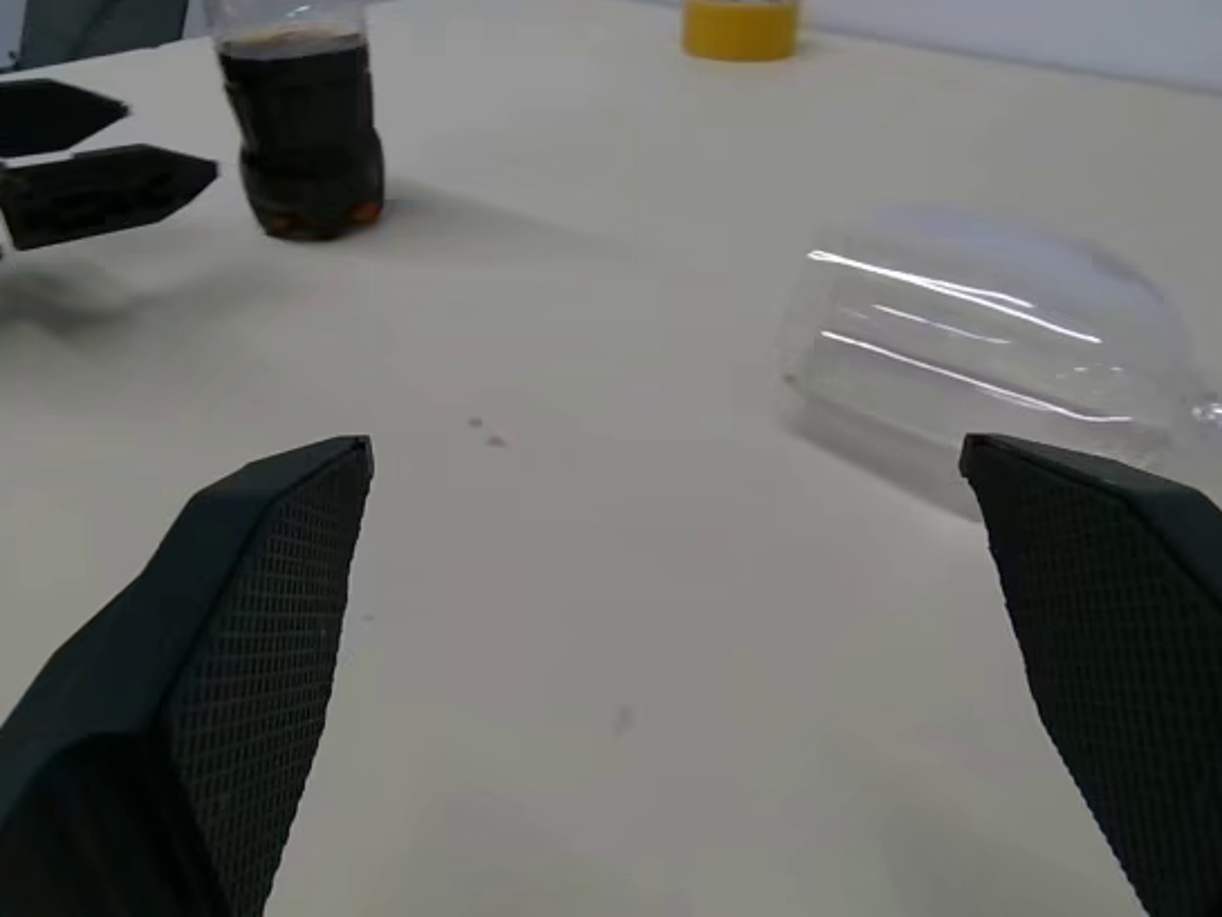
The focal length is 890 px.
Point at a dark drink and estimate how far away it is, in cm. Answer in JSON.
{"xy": [299, 86], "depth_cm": 33.5}
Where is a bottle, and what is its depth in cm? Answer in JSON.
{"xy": [283, 10], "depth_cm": 33.0}
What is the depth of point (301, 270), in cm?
34.7
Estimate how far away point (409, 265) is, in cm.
35.0
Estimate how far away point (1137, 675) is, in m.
0.07
